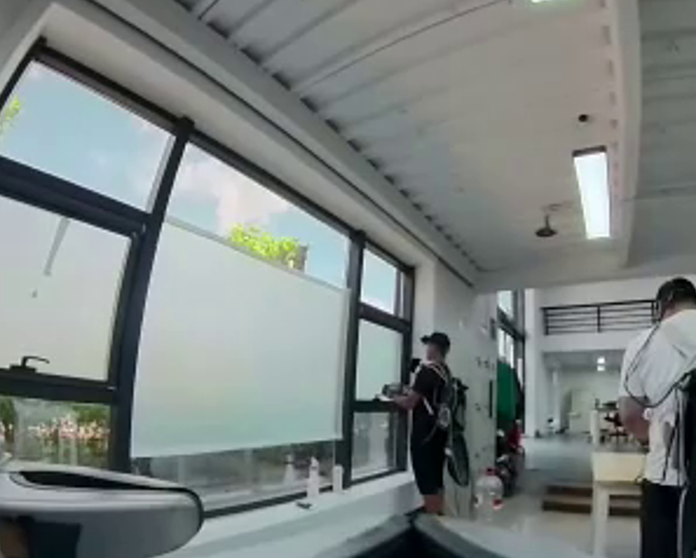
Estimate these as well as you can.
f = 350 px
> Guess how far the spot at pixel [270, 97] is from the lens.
2002 millimetres.
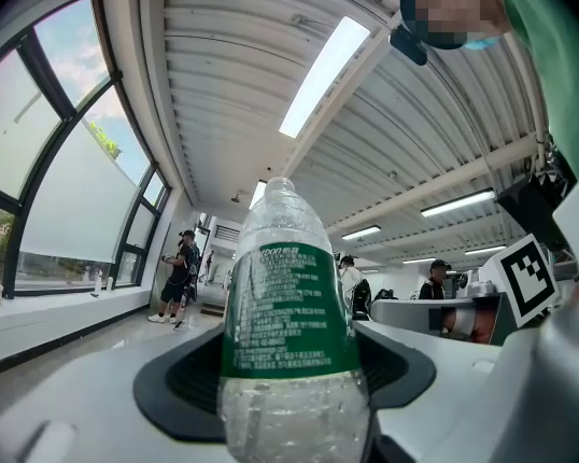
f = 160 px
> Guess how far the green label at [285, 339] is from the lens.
61 millimetres.
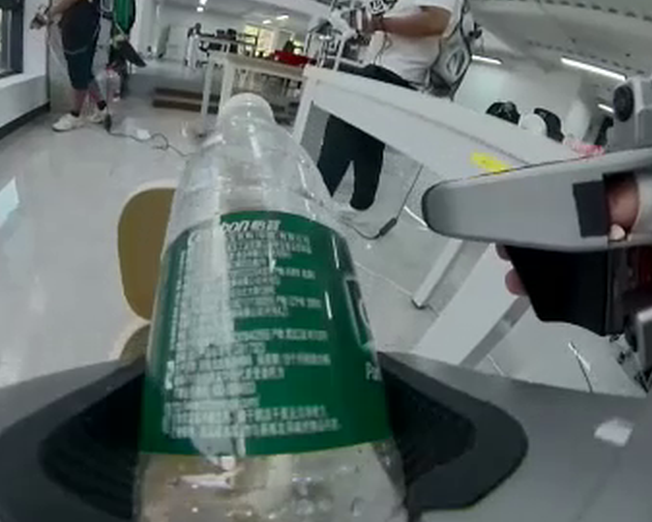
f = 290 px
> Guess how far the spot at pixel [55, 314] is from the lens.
635 millimetres.
